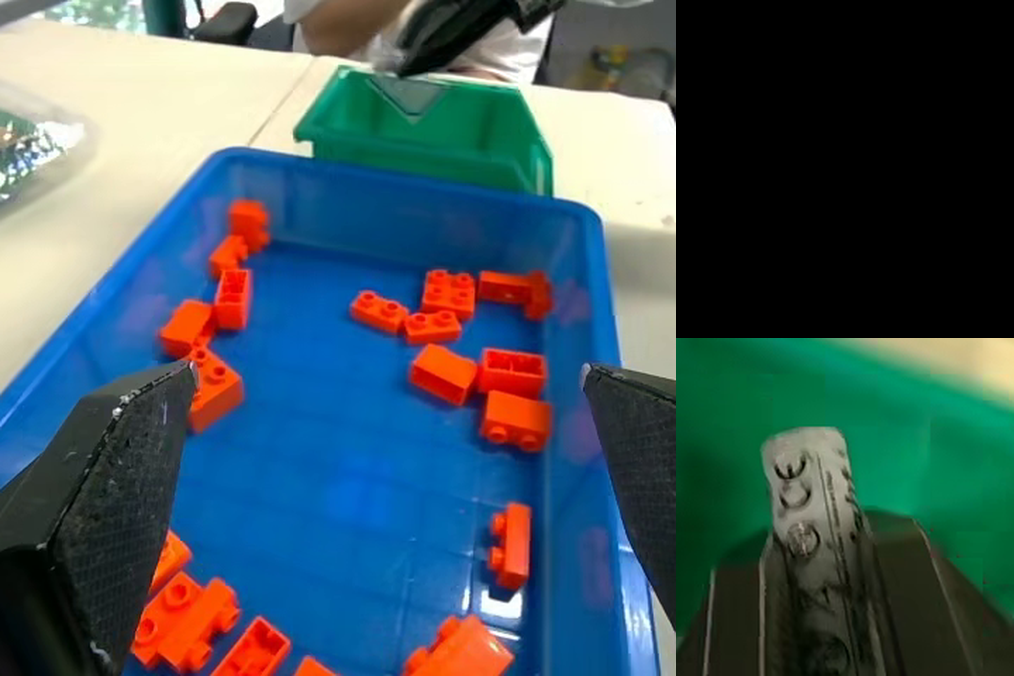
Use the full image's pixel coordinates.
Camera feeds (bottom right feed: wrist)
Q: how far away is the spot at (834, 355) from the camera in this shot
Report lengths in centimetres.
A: 15.3
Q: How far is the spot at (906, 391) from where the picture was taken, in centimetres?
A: 15.5
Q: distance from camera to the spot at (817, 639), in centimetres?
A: 9.2
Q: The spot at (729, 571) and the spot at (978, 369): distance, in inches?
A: 7.8
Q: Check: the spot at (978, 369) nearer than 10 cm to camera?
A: no
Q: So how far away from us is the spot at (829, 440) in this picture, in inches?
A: 4.0
